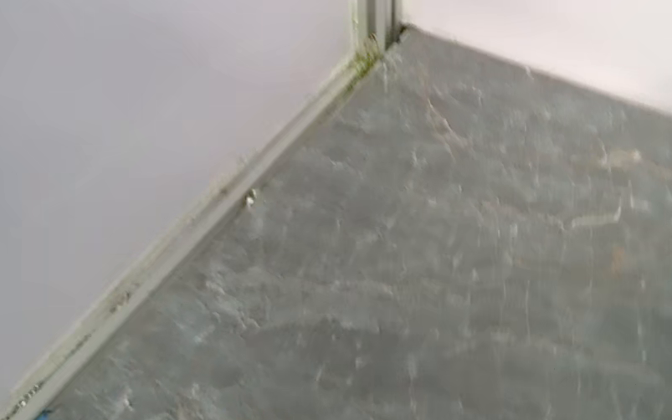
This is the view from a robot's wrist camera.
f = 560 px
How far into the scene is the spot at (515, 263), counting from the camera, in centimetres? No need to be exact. approximately 33 cm
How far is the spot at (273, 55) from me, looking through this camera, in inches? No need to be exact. approximately 16 in
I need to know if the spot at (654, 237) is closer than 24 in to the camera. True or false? true
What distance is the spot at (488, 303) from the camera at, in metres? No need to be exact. approximately 0.31 m
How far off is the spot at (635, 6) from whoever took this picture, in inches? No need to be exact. approximately 15 in
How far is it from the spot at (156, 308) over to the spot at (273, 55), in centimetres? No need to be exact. approximately 17 cm
